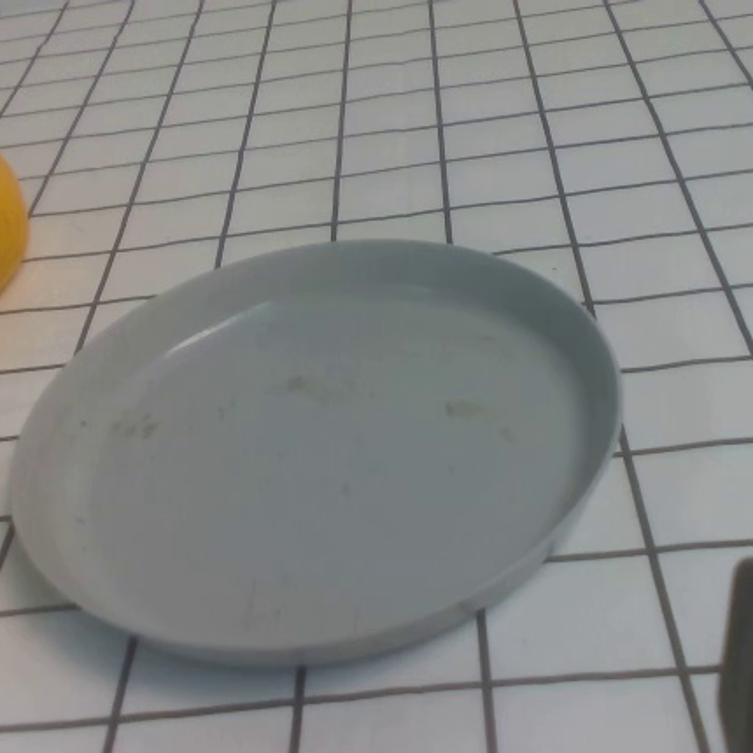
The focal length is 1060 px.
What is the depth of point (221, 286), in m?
0.426
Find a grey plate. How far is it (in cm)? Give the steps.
Position in the image: (324, 447)
Edge pixels: (16, 530), (620, 379)
Size in pixels = sqrt((620 - 16)^2 + (530 - 379)^2) = 623 px
True size: about 19.8 cm
Distance = focal length * true size / size in pixels = 1060 * 19.8 / 623 = 33.7 cm
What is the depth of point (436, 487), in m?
0.343
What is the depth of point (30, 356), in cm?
44.3
